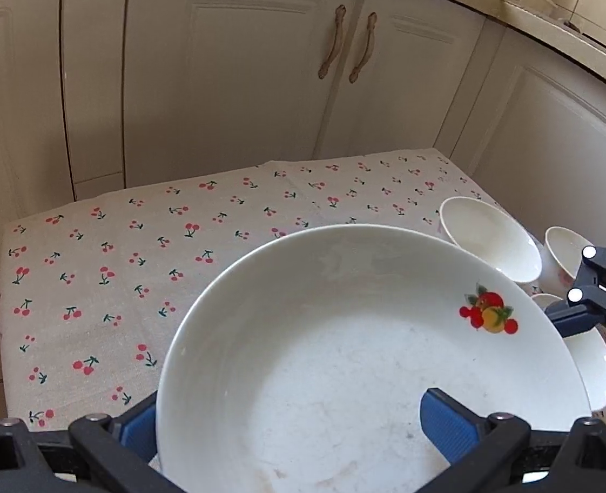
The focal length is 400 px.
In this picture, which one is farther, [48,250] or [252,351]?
[48,250]

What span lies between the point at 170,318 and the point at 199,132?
43.5cm

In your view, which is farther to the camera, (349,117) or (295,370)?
(349,117)

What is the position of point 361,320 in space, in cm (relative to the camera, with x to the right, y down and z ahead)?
(2.7, 3.4, 18.0)

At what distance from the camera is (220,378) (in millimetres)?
142

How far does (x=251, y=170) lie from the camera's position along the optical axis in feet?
1.38

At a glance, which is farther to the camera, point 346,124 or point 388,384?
point 346,124

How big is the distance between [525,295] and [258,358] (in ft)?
0.42

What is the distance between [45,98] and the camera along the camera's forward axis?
436 mm

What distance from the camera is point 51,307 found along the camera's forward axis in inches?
9.79

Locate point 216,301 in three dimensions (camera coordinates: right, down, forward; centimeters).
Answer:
(-3.3, 2.0, 14.8)

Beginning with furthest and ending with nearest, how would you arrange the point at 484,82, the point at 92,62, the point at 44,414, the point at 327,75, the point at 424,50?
1. the point at 484,82
2. the point at 424,50
3. the point at 327,75
4. the point at 92,62
5. the point at 44,414

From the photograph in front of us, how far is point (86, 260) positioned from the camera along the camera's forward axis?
0.939ft

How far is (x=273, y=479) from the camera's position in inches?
5.01

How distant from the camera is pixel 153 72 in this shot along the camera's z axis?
51.0cm

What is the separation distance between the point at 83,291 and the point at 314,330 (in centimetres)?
19.2

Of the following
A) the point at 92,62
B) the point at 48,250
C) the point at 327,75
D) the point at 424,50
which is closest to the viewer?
the point at 48,250

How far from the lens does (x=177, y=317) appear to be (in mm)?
269

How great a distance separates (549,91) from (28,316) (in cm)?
93.6

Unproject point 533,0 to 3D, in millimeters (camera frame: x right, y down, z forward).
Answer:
(579, -653, 764)

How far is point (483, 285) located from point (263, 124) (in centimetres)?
57.6

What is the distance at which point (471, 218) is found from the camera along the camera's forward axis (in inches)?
14.80

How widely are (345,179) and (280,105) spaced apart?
0.30 meters
